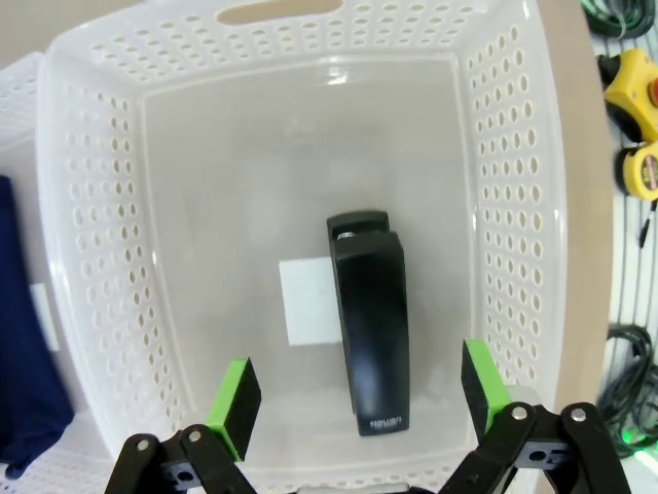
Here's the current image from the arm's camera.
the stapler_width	2.9 centimeters
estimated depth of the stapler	15.4 centimeters
